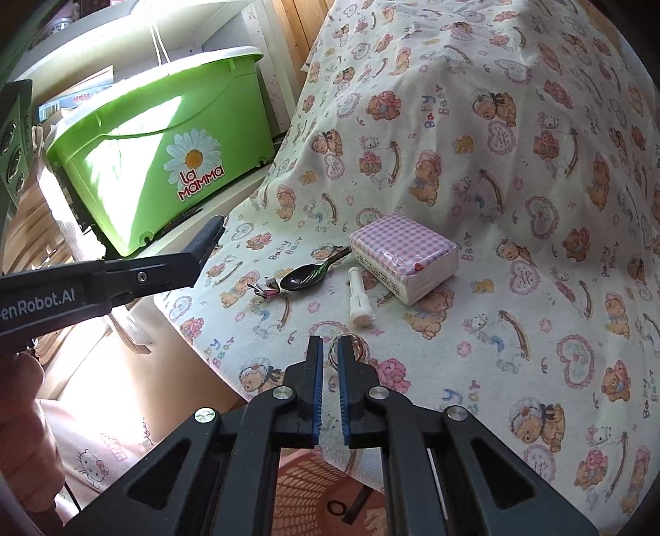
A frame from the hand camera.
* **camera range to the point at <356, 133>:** 213 millimeters
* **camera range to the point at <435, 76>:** 147 millimeters
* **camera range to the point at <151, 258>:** 102 millimeters
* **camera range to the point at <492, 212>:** 180 millimeters
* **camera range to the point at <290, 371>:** 94 millimeters
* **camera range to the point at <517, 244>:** 167 millimeters
